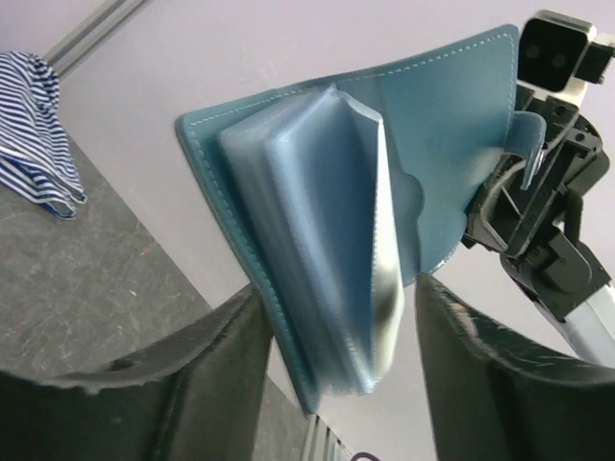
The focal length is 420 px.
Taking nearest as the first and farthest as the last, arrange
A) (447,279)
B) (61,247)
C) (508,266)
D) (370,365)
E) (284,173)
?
(284,173) < (370,365) < (508,266) < (61,247) < (447,279)

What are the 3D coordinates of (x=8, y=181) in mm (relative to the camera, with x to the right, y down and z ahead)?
(-333, -54, 497)

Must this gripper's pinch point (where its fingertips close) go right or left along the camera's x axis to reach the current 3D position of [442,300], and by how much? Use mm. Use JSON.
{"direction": "right", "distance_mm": 24}

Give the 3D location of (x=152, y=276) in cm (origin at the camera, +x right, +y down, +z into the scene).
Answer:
(-21.9, 6.5, 61.6)

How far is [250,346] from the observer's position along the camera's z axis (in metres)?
0.104

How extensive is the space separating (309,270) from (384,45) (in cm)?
64.8

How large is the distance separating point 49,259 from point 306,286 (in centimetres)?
45.3

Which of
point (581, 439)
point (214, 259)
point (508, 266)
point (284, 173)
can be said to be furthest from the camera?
point (214, 259)

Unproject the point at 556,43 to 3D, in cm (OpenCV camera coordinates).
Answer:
(16.2, -12.2, 25.5)

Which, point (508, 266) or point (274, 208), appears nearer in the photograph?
point (274, 208)

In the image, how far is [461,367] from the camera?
77 mm

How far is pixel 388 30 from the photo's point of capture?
661mm

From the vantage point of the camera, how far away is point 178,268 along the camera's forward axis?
0.698 meters

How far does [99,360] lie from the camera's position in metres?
0.430

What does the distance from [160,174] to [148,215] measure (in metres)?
0.073

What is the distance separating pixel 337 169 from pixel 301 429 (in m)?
0.648

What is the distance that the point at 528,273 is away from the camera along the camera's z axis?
331 mm

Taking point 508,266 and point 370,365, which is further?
point 508,266

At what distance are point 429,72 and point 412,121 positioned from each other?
1.8cm

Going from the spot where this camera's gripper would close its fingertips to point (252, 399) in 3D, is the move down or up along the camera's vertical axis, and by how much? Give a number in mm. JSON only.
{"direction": "down", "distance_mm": 24}

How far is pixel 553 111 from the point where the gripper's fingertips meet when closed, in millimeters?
191

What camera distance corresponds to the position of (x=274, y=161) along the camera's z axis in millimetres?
96

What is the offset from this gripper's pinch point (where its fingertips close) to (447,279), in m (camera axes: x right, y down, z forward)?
(0.223, 0.064, 0.532)

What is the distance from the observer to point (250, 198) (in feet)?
0.345

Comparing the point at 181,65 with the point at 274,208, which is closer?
the point at 274,208

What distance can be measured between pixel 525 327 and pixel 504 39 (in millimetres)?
639

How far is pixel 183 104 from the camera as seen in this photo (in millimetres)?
712
